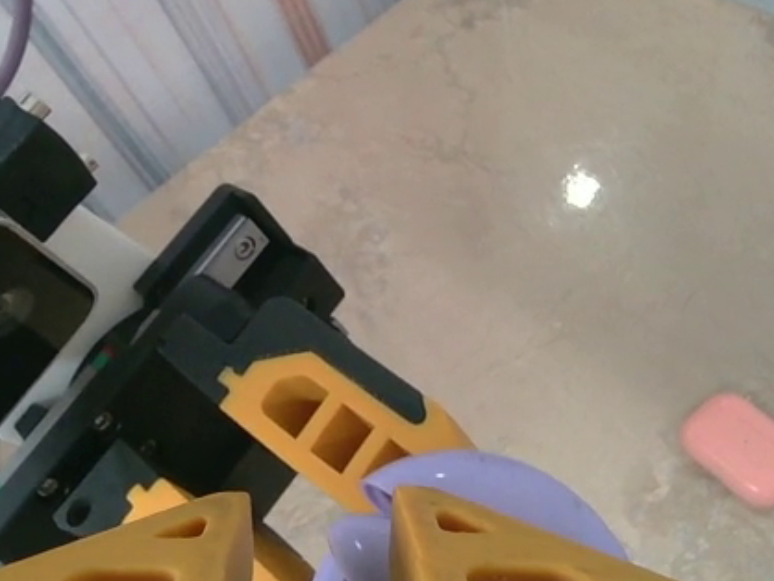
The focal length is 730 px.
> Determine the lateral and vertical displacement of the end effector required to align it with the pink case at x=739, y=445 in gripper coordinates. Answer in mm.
Right 226mm, then down 195mm.
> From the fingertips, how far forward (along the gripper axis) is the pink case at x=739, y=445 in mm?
241mm.
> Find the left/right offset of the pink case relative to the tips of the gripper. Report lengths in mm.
Right 226mm.
